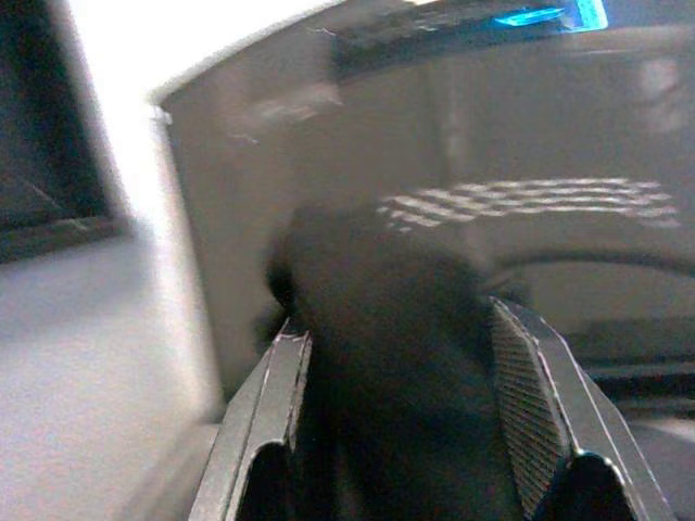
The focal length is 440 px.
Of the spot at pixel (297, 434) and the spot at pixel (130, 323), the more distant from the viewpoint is the spot at pixel (130, 323).
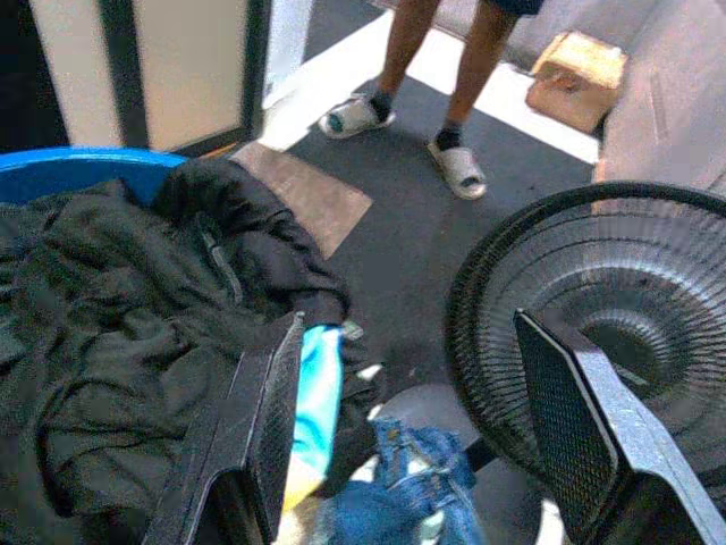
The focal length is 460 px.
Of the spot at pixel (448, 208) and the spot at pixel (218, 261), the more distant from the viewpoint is the spot at pixel (448, 208).
